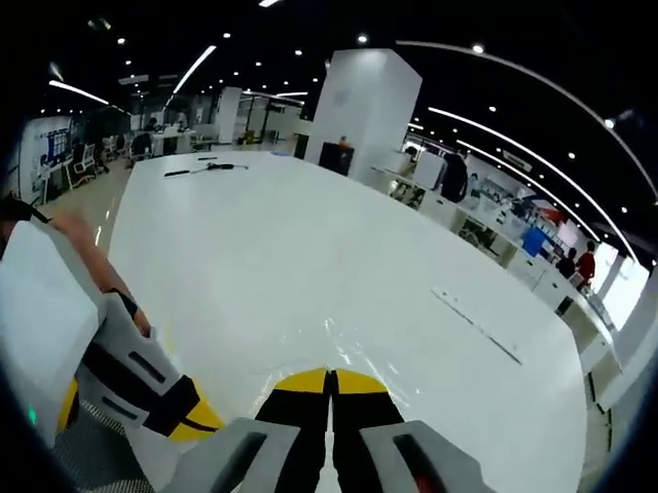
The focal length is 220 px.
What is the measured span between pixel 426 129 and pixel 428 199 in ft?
13.949

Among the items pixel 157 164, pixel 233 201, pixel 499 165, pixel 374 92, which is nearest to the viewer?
pixel 233 201

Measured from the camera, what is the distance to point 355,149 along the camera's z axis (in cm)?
239.0

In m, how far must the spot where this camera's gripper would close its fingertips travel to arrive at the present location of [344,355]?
0.159

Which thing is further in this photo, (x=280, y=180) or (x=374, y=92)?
(x=374, y=92)

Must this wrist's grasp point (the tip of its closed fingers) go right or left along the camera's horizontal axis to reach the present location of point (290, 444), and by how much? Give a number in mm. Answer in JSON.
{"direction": "left", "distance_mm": 23}

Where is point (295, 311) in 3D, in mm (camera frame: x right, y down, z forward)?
(-52, 77, 313)

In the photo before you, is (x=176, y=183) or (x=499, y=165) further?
(x=499, y=165)

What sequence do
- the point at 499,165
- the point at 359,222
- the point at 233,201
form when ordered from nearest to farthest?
the point at 233,201 < the point at 359,222 < the point at 499,165

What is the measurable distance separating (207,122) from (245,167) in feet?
16.766

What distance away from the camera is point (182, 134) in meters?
3.414

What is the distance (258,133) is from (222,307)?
6.337 m

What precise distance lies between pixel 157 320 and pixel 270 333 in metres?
0.166

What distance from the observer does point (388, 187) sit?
2895mm

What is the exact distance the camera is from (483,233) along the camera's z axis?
139.30 inches

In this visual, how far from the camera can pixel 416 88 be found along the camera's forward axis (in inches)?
90.54

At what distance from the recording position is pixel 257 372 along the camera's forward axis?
0.217m

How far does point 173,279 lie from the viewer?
0.286 meters

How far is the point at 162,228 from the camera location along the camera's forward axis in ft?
1.265

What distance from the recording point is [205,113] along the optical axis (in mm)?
3906

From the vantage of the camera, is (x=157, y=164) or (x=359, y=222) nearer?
(x=359, y=222)

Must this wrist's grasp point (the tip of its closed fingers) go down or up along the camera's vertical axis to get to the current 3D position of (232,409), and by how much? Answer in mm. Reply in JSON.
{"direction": "down", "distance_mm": 101}

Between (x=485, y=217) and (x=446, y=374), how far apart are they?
2.196m

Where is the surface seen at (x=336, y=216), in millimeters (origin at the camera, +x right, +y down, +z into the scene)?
(20, -139, 673)

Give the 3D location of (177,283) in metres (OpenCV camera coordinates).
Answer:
(-0.244, 0.038, 0.283)

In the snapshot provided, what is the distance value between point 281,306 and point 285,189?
1.908ft

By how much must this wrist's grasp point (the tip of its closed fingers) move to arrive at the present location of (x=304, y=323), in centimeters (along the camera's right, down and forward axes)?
(-4.8, 3.5, 17.3)
